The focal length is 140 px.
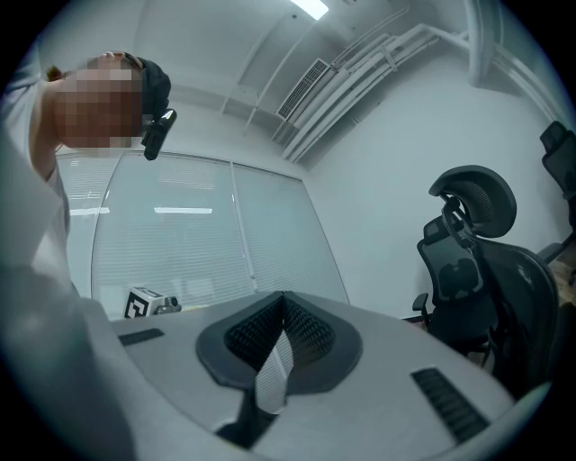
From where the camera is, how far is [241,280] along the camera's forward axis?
3.015 feet

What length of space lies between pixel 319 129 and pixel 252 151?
3.241 feet

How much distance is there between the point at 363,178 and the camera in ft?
5.090

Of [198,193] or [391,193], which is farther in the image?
[391,193]

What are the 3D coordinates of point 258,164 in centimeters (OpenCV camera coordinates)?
(-36.7, -80.4, 159.5)

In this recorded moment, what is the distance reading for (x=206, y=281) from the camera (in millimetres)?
781

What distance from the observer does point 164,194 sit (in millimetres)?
826

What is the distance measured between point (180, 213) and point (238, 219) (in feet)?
1.507

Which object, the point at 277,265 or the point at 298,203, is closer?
the point at 277,265

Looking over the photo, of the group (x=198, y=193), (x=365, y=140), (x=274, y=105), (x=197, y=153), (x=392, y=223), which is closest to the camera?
(x=198, y=193)

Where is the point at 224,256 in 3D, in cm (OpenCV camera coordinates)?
(-46.2, 20.2, 92.8)

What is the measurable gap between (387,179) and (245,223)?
5.310 feet

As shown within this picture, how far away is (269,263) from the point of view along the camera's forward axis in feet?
3.652

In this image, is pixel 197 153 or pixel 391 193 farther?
pixel 391 193

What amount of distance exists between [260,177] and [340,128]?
152.9 centimetres

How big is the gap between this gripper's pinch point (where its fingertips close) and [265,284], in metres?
0.993

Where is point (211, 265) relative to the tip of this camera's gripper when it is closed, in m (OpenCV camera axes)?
(-0.516, 0.200, 0.743)

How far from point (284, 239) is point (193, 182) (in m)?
0.996

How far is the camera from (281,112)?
147.2 centimetres

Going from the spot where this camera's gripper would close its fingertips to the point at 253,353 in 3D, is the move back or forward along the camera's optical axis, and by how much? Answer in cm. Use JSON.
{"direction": "back", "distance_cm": 4.4}

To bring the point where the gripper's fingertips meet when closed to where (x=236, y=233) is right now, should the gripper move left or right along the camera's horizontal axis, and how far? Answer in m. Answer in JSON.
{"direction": "left", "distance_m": 0.412}

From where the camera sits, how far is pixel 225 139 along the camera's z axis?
147.4 cm

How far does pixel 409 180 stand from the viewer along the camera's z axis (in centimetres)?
114.1

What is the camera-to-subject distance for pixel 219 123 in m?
1.532

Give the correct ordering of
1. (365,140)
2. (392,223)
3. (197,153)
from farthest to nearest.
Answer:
1. (365,140)
2. (392,223)
3. (197,153)

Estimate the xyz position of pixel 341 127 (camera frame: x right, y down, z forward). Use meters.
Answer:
(0.838, -1.586, 1.768)

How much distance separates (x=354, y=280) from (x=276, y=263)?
3.448 ft
